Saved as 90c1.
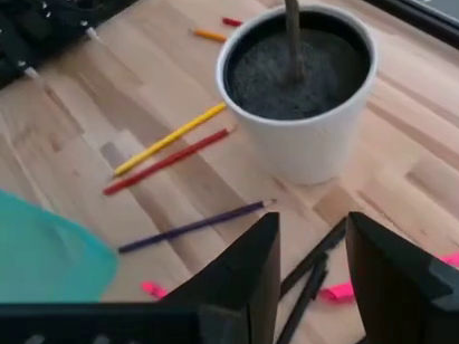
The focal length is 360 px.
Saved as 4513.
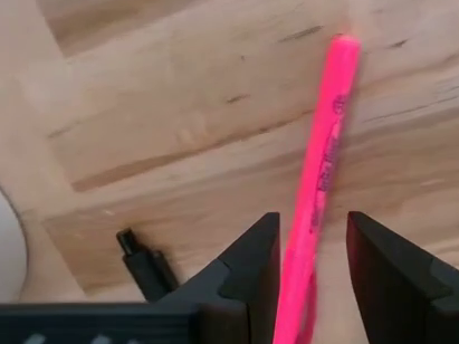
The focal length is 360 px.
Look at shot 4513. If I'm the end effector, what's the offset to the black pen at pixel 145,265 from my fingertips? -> Left: 6.5 centimetres, then down: 3.2 centimetres, then forward: 2.4 centimetres.
